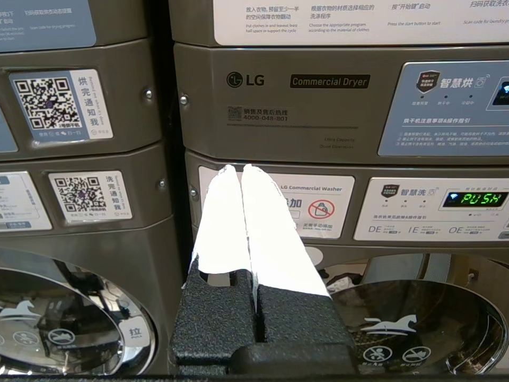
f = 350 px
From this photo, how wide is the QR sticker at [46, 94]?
6.3 centimeters

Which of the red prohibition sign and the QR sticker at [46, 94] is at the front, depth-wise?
the QR sticker

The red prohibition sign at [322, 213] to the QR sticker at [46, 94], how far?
37.4 centimeters

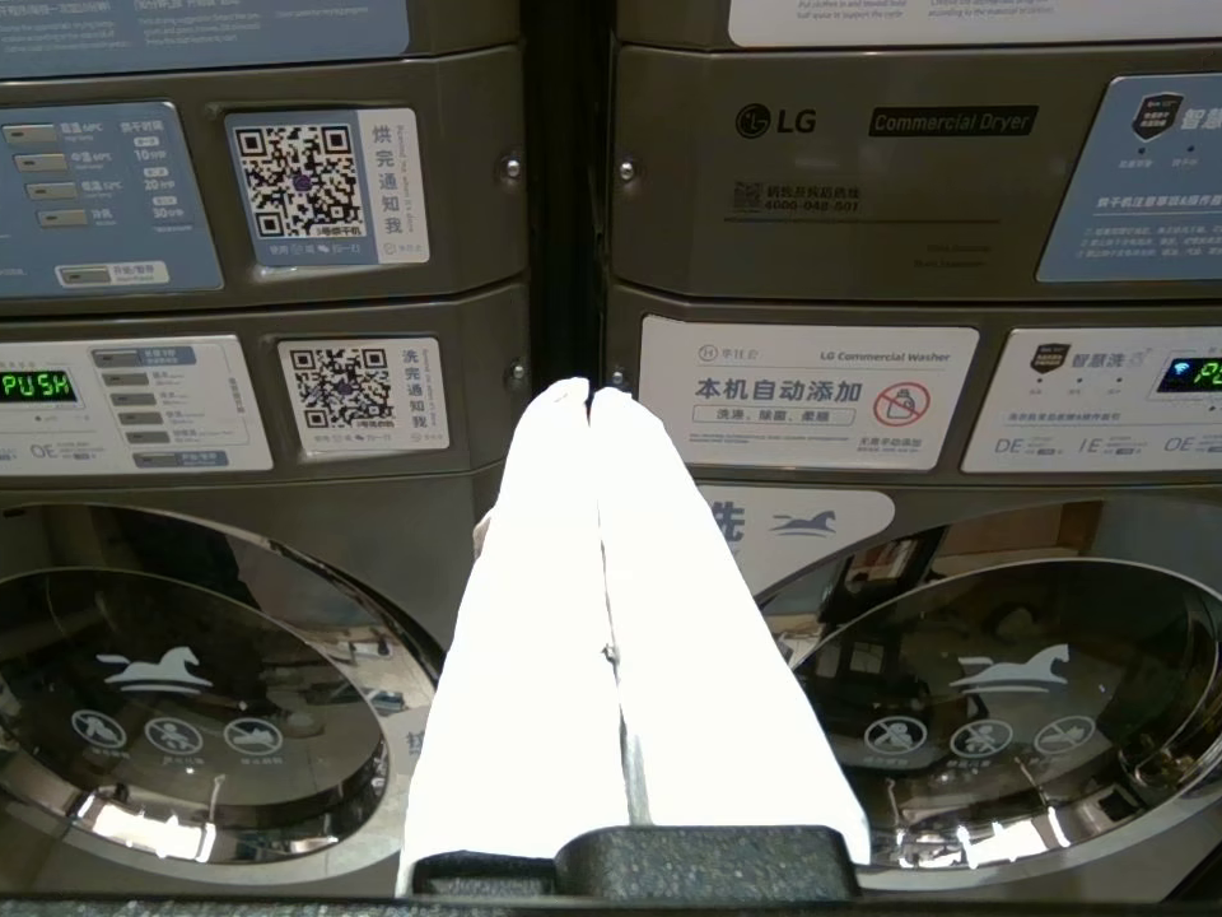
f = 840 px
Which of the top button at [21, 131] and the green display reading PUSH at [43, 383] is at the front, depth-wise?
the top button

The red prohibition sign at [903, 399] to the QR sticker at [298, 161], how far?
38.8 centimeters

